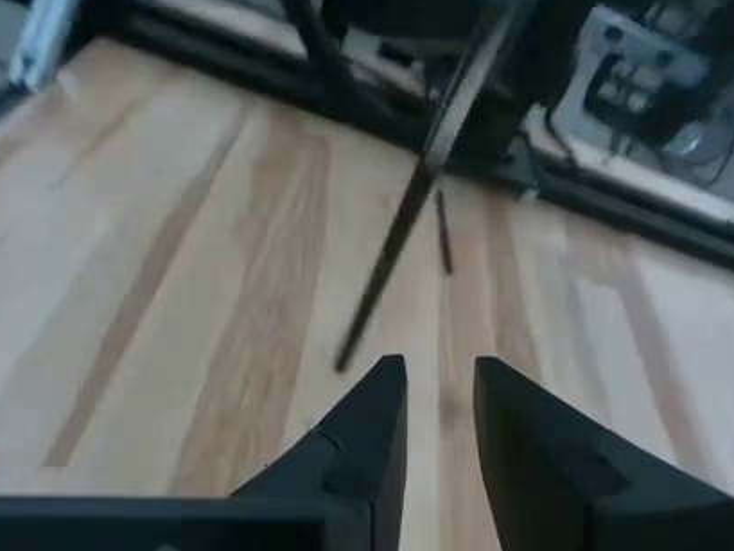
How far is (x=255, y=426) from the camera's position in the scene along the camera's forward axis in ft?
0.978

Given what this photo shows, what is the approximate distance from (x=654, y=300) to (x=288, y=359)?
356 mm

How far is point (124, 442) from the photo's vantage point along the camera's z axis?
0.884ft

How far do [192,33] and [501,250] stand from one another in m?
0.339

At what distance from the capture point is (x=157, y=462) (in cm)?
26.8

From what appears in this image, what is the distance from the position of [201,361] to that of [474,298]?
0.678 ft

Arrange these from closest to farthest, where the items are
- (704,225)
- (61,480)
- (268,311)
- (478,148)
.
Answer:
1. (61,480)
2. (268,311)
3. (478,148)
4. (704,225)

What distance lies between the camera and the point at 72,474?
0.252 meters

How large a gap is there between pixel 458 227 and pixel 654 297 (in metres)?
0.197

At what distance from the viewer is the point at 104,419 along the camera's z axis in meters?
0.274

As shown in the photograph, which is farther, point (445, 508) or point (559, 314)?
point (559, 314)

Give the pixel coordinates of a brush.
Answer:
[410, 219]

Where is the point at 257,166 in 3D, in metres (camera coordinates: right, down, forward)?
(-0.084, -0.085, 0.454)

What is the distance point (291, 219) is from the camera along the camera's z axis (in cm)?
42.2

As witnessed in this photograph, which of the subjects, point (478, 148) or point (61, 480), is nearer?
point (61, 480)

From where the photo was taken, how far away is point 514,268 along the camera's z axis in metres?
0.477

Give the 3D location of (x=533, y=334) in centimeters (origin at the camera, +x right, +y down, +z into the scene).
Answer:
(12.3, 4.4, 42.6)

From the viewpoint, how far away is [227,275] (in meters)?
0.364
